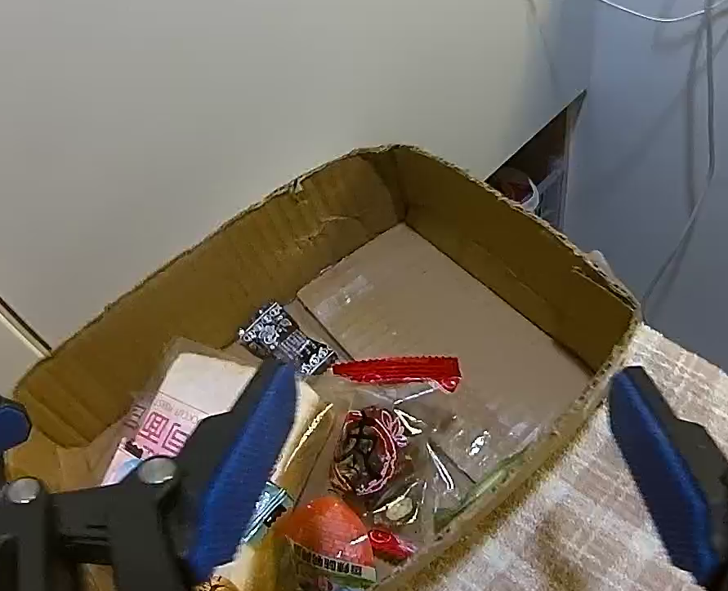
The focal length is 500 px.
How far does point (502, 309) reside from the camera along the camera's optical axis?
24.9cm

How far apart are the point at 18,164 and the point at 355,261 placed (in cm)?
19.4

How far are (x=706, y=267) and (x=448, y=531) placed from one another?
2.132 ft

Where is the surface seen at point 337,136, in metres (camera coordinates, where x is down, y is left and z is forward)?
(-0.110, 0.021, 0.340)

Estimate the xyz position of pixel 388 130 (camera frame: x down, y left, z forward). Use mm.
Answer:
(-127, -17, 374)

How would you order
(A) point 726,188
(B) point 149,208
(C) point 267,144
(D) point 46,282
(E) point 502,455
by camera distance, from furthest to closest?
1. (A) point 726,188
2. (C) point 267,144
3. (B) point 149,208
4. (D) point 46,282
5. (E) point 502,455

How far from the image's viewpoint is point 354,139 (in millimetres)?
354

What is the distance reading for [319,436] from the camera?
204mm

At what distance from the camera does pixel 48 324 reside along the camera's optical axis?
0.25 m

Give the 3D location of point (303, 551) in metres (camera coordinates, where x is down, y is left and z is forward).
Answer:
(0.100, 0.027, 0.178)

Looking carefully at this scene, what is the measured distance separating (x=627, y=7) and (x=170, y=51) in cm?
50.0

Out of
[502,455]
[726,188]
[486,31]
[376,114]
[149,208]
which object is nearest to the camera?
[502,455]

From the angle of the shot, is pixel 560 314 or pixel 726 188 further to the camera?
pixel 726 188

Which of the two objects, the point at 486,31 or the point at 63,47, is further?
the point at 486,31

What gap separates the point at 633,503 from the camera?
7.02 inches

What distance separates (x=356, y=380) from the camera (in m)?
0.20

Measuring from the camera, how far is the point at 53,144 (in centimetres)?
20.8

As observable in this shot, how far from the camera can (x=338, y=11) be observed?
28.2 centimetres

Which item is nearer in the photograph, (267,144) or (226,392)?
(226,392)

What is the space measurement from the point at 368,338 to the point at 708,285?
60.5 centimetres

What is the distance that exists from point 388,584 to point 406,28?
13.37 inches

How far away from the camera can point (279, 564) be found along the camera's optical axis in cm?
18.0

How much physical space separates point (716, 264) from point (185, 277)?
2.178 ft
